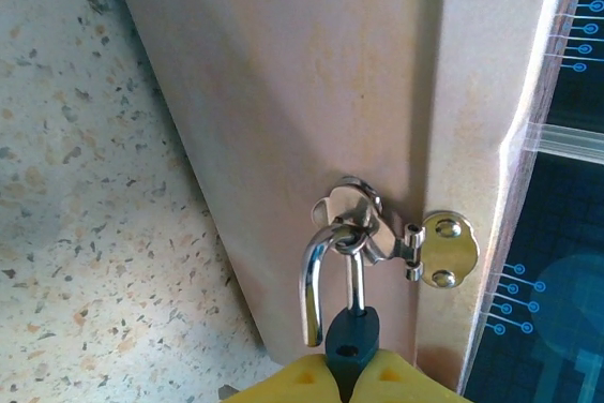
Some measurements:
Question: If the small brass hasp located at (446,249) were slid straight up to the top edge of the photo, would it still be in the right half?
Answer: Yes.

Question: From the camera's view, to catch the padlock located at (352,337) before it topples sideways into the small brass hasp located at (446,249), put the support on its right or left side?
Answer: Right.

